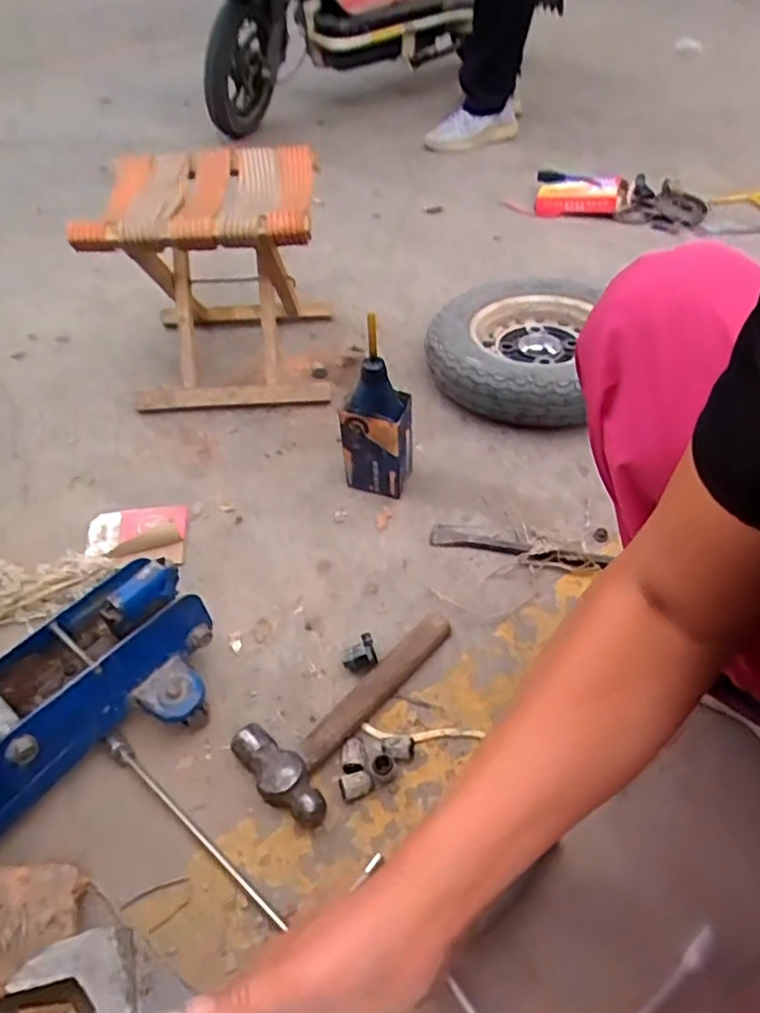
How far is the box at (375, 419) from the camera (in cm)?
81.7
